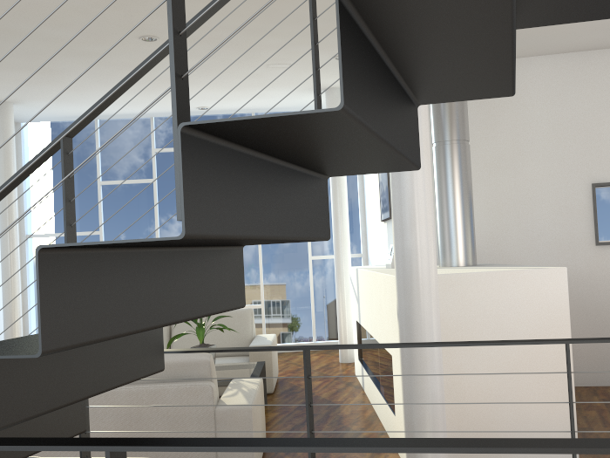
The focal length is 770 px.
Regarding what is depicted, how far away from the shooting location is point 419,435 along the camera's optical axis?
8.58ft

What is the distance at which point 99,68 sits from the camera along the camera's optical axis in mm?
5744

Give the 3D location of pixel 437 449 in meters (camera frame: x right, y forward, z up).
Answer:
(0.17, 0.97, -0.28)

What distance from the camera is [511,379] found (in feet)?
10.9

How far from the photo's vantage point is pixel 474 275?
334cm

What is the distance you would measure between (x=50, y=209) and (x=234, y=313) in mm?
2777

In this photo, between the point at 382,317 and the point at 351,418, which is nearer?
the point at 382,317

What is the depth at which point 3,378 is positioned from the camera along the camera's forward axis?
1484 mm

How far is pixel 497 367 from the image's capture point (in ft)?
10.9

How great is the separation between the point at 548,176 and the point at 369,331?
160cm

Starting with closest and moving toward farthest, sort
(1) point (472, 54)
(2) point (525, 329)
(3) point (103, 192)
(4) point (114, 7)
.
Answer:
(1) point (472, 54), (2) point (525, 329), (4) point (114, 7), (3) point (103, 192)

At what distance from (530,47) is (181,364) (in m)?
3.05

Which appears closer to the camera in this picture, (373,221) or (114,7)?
(114,7)

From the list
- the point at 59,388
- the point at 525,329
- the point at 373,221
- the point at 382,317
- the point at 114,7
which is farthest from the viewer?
the point at 373,221

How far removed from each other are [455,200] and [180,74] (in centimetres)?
338

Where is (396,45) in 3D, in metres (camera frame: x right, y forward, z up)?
(0.17, 1.38, 0.33)

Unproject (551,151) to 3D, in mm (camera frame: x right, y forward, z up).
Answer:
(1636, 5073, 516)

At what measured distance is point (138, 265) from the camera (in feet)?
4.96

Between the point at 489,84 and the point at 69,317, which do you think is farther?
the point at 489,84

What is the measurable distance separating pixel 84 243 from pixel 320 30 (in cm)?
406

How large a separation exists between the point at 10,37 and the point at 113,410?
2751 mm

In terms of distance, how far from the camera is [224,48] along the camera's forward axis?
5.34 m

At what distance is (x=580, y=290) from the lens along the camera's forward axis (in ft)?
16.4
